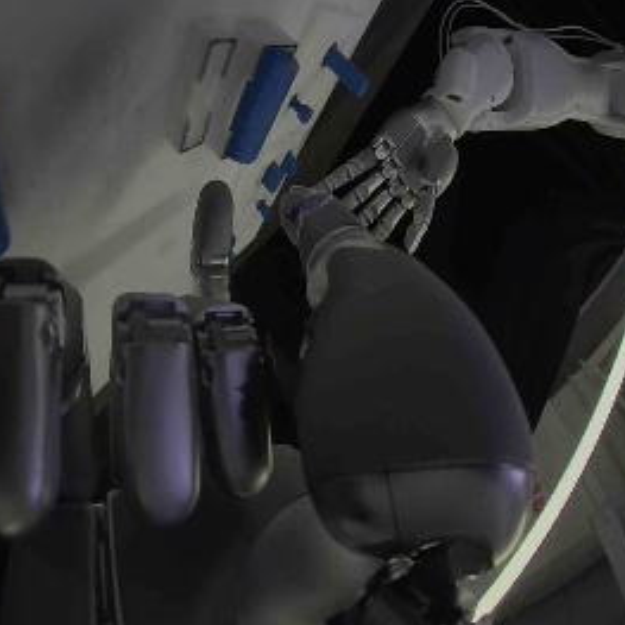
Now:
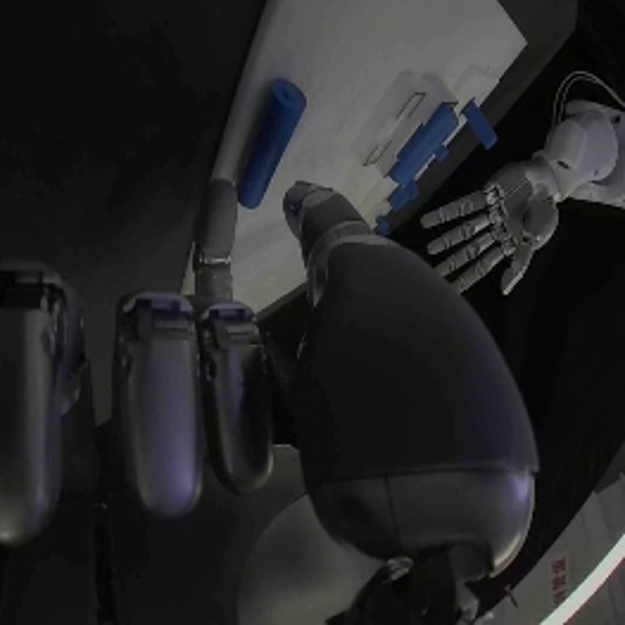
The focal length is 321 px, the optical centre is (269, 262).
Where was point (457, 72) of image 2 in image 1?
[302, 13]
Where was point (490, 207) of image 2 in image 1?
[382, 163]
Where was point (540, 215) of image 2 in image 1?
[438, 158]
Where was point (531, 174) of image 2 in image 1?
[421, 117]
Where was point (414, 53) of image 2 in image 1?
out of view
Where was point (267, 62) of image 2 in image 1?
out of view
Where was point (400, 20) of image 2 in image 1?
out of view
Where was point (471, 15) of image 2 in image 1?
out of view
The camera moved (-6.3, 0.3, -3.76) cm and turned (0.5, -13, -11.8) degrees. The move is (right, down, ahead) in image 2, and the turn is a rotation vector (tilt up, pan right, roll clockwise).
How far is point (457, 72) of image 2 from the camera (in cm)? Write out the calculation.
Same point in image 1: (302, 13)
Lens distortion: too large to triangulate
Estimated depth ≈ 21.0 cm
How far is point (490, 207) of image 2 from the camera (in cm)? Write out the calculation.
Same point in image 1: (382, 163)
Lens distortion: too large to triangulate
Estimated depth ≈ 38.5 cm
